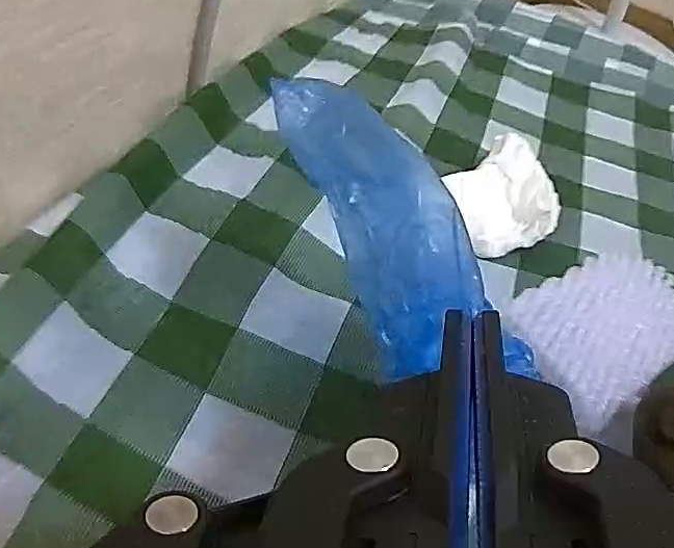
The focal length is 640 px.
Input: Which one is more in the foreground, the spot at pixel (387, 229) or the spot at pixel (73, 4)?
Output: spot at pixel (387, 229)
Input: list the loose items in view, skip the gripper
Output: Blue plastic, crumpled white item, white textured netting-like item, dark object at right edge
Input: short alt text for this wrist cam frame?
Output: Gripper jaws holding crumpled blue plastic
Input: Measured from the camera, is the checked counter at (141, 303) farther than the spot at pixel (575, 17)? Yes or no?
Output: No
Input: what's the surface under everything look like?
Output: Green and white checked cloth
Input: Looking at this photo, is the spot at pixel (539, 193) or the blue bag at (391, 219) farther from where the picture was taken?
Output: spot at pixel (539, 193)
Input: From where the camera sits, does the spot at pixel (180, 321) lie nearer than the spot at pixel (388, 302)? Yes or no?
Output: No
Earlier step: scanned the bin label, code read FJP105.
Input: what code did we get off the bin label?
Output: FJP105
